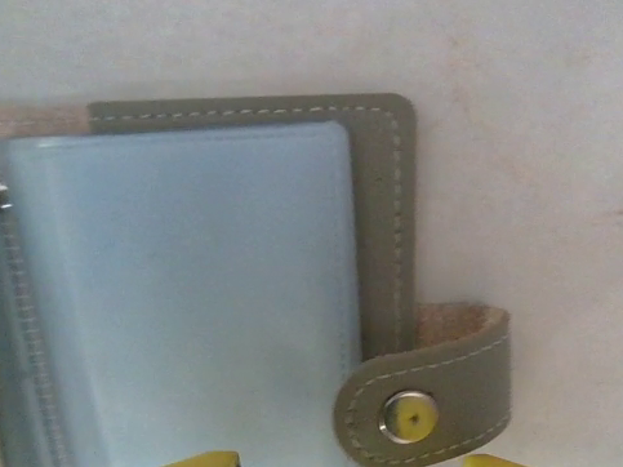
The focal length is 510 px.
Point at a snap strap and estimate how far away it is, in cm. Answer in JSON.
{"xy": [431, 397], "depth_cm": 9.0}
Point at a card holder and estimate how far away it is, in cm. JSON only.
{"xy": [179, 310], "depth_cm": 10.5}
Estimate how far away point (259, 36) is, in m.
0.091
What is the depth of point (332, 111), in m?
0.094
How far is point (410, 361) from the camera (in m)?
0.089
